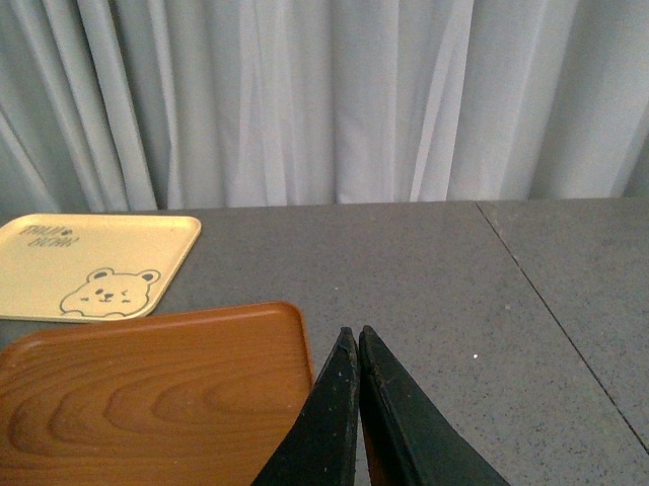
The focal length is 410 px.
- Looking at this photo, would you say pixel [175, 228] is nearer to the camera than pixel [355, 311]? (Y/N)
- N
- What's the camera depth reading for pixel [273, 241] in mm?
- 591 millimeters
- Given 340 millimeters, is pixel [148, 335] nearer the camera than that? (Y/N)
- N
